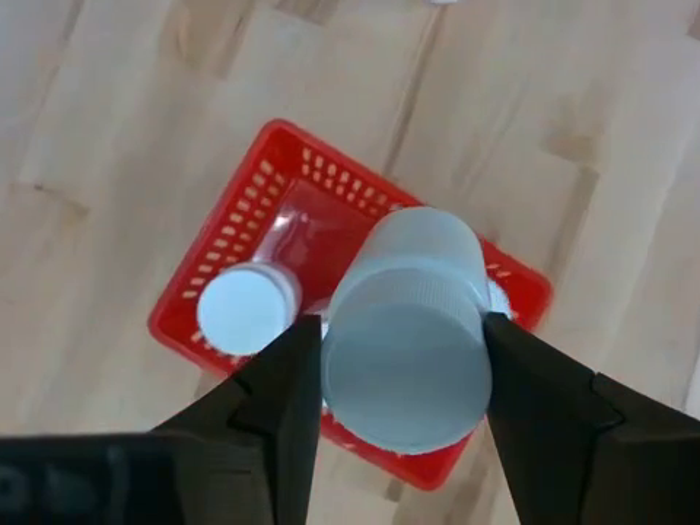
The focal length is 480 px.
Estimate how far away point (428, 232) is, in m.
0.125
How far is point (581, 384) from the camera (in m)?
0.072
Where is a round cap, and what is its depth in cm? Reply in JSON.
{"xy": [242, 314], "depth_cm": 19.2}
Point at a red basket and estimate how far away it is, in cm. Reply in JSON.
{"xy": [304, 203], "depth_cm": 26.3}
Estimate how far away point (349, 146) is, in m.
0.264
